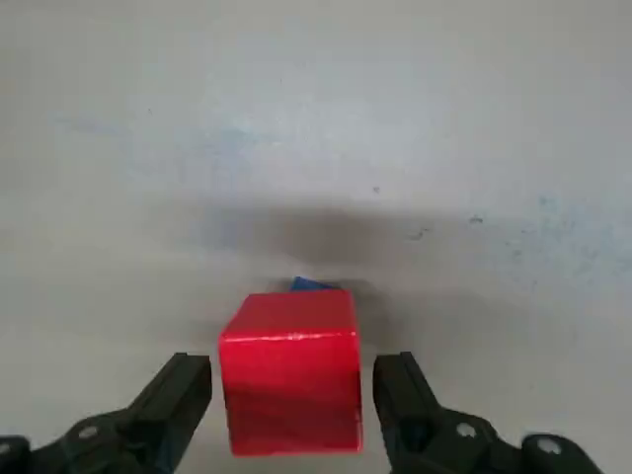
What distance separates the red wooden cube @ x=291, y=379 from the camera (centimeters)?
It's 12.9 cm away.
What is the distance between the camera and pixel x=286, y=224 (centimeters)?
Maybe 23.1 cm.
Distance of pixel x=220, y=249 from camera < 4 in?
No.
